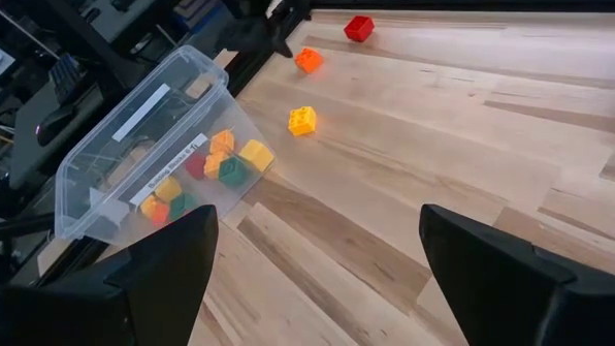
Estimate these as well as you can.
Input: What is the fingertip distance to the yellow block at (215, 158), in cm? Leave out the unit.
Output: 30.2
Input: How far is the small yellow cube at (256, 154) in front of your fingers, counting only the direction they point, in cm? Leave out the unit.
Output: 31.7
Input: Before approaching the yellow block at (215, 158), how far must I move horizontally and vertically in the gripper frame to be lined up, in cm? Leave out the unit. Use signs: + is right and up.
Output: [-10.0, -8.1]
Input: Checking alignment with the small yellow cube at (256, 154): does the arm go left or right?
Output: left
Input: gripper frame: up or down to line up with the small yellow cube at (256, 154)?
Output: down
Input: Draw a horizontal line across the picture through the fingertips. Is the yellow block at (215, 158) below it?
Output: no
